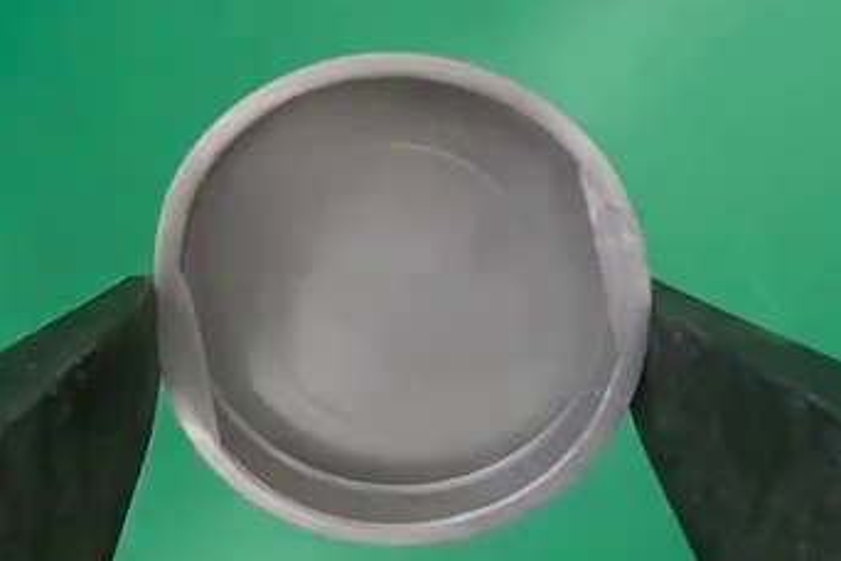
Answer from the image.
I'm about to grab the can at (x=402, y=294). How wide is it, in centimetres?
roughly 6.1 centimetres
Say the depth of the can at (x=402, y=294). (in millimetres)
105 millimetres, roughly.
